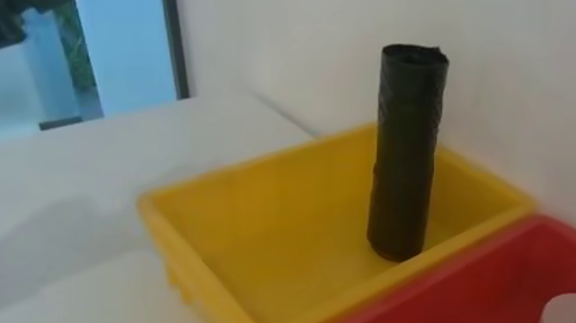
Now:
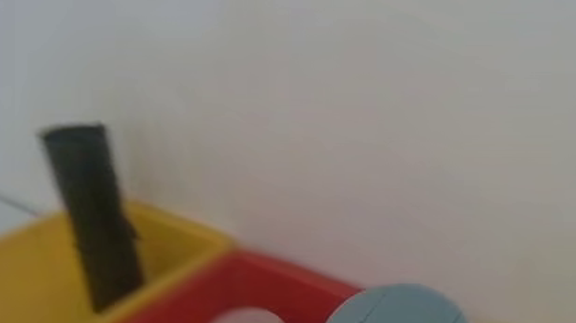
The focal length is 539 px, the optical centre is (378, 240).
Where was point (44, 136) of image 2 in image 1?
[385, 51]
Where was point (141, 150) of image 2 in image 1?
[449, 83]
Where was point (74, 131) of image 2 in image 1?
[417, 52]
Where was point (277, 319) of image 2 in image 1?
out of view
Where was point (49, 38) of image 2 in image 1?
out of view
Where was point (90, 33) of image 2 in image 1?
out of view
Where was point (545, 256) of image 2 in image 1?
out of view
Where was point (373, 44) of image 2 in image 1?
out of view
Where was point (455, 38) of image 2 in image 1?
out of view
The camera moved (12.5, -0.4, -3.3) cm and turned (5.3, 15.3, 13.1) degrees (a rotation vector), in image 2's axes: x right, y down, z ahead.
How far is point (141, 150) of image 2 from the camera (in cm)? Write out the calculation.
In image 1: (449, 83)
Lens distortion: small
Corrected for the turn = (449, 83) rotated by (-5.3, -15.3, -13.1) degrees = (274, 139)
Disparity in x = 274 − 141 = 133 px
Pixels from centre = 274 − 378 = -104 px
Depth = (focal length × move right − pixels from centre × move ahead) / disparity = (539 × 12.5 − (-104) × (-3.3)) / 133 = (6737.5 − 343.2) / 133 = 6394.3 / 133 = 48.1 cm
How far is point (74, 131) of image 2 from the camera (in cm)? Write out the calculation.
In image 1: (417, 52)
Lens distortion: small
Corrected for the turn = (417, 52) rotated by (-5.3, -15.3, -13.1) degrees = (235, 115)
Disparity in x = 235 − 74 = 161 px
Pixels from centre = 235 − 378 = -143 px
Depth = (focal length × move right − pixels from centre × move ahead) / disparity = (539 × 12.5 − (-143) × (-3.3)) / 161 = (6737.5 − 471.9) / 161 = 6265.6 / 161 = 38.9 cm
